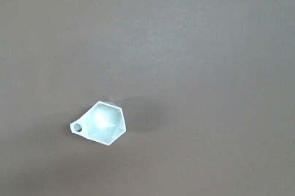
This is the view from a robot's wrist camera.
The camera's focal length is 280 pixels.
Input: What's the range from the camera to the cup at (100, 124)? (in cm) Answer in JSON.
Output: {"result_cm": 62.0}
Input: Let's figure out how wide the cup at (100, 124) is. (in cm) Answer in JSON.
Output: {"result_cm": 10.2}
